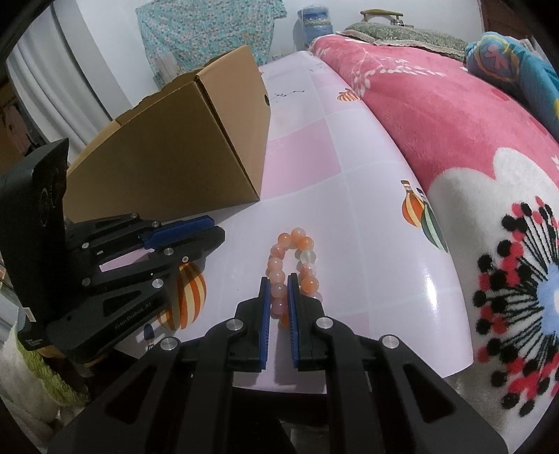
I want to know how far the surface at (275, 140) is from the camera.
I'd say 22.8 cm.
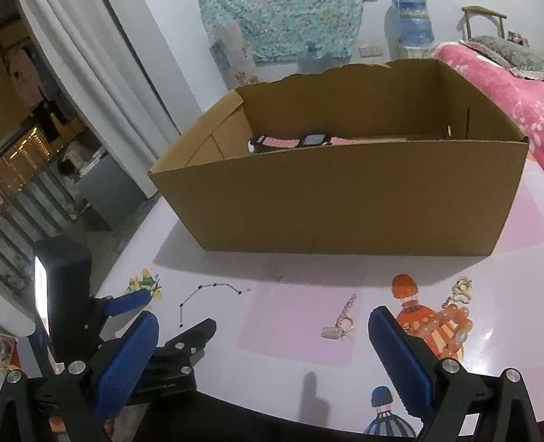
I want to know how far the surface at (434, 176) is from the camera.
I'd say 13.9 cm.
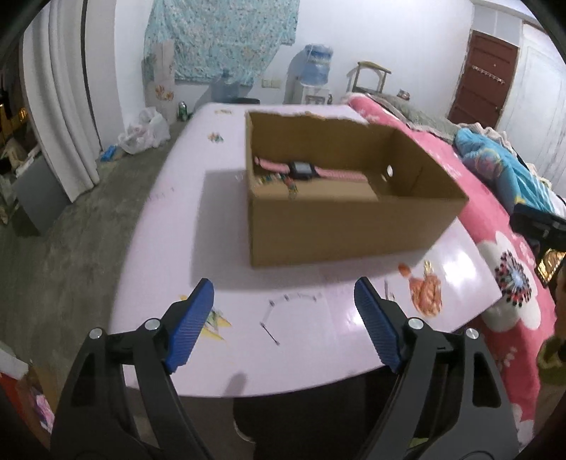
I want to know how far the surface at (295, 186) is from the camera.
I'd say 36.6 cm.
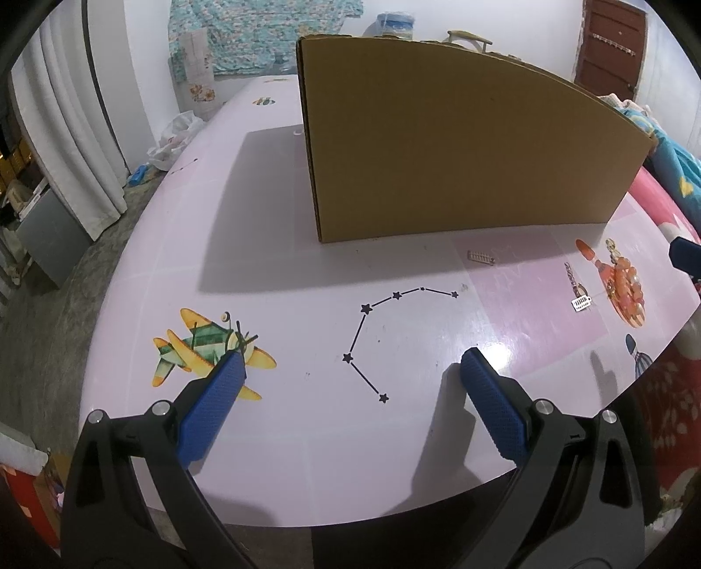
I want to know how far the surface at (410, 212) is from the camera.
I'd say 14.8 cm.
